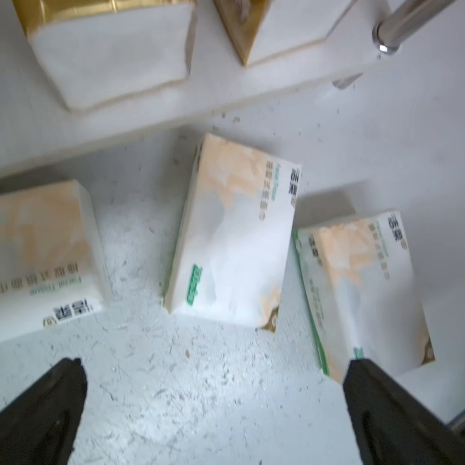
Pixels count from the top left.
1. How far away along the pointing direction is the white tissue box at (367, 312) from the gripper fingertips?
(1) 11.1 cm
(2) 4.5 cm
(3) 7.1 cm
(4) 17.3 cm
(1)
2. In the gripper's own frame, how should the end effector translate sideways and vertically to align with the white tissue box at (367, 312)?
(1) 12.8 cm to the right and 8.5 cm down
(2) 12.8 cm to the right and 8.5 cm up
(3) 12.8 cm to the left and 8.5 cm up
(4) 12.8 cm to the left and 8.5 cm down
(1)
